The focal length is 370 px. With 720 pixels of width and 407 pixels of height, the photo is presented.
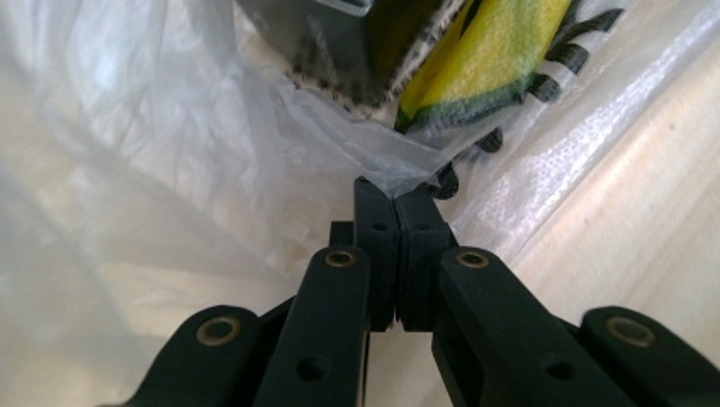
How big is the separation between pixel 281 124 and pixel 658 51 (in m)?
0.109

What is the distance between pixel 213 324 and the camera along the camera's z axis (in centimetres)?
6.2

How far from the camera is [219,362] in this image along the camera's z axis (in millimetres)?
54

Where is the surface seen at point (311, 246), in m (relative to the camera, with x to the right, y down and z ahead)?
(-0.013, 0.013, 0.106)

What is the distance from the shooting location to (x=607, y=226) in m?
0.103

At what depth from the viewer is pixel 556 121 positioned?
3.64 inches

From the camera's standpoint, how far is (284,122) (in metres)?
0.106

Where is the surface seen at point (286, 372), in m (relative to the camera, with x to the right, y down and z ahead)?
(-0.010, 0.023, 0.049)

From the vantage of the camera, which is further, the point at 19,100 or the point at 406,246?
the point at 19,100

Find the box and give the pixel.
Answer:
(340, 43)

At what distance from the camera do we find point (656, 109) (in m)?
0.103

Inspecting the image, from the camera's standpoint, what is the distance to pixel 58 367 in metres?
0.121

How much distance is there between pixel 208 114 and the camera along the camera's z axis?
110 millimetres

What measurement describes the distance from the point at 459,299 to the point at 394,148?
4.6 centimetres

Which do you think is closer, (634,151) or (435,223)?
(435,223)

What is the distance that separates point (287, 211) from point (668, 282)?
0.353 ft

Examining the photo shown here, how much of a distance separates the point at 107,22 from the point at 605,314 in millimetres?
152

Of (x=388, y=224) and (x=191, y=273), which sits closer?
(x=388, y=224)

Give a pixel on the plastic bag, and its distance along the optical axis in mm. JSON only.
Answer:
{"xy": [255, 144], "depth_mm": 108}
